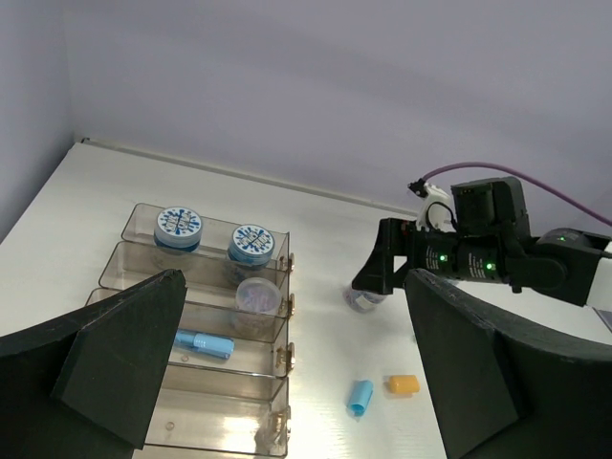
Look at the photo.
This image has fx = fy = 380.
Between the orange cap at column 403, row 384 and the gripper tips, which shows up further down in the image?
The orange cap at column 403, row 384
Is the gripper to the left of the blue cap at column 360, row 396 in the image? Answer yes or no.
Yes
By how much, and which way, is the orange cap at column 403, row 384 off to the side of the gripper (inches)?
5.2 inches right
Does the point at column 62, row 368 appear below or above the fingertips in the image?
Below
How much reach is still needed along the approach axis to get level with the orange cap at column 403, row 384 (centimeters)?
About 7.7 centimeters
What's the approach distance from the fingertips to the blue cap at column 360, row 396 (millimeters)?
About 57 millimeters
